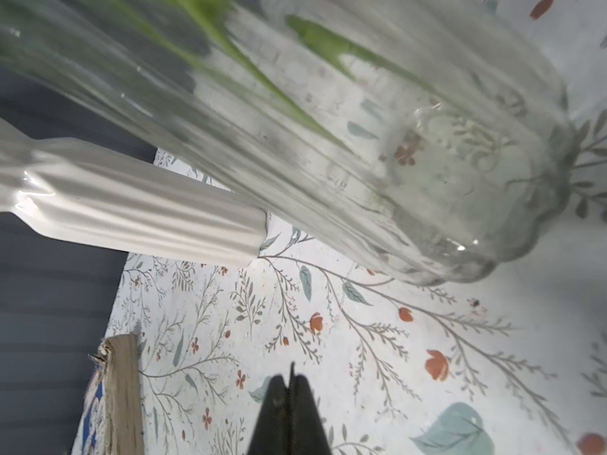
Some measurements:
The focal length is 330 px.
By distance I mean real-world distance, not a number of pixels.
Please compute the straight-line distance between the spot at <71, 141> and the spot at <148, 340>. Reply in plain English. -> Close to 28.5 centimeters.
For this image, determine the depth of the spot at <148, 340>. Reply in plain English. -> I'd say 40.7 centimeters.
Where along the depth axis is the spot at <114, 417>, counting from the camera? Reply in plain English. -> About 35.9 centimeters.
